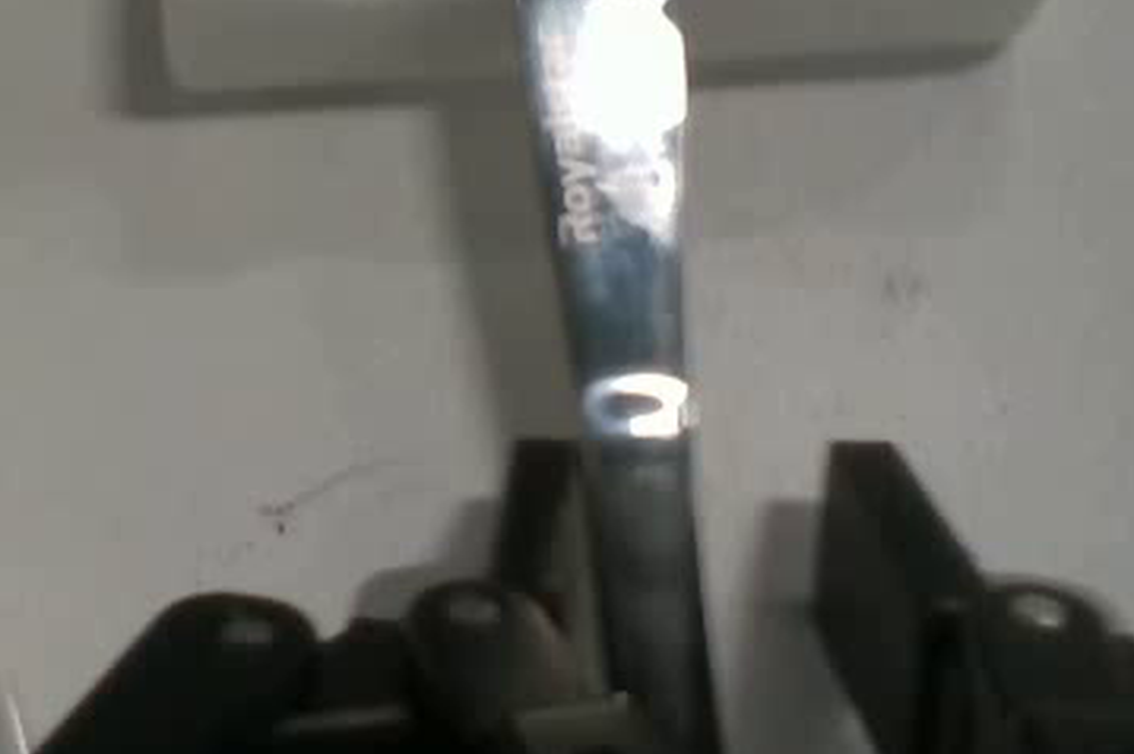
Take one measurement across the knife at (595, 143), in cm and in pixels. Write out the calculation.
Real span: about 1.6 cm
Edge pixels: (539, 151), (683, 133)
Apparent span = sqrt((683 - 539)^2 + (151 - 133)^2) = 145 px
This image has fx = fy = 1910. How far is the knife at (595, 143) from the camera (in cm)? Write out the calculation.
Distance = focal length * real span / apparent span = 1910 * 1.6 / 145 = 21.1 cm
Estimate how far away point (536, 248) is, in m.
0.227
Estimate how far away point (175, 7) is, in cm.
21.6
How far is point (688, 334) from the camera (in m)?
0.224
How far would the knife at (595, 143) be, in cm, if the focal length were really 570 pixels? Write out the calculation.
Distance = focal length * real span / apparent span = 570 * 1.6 / 145 = 6.3 cm
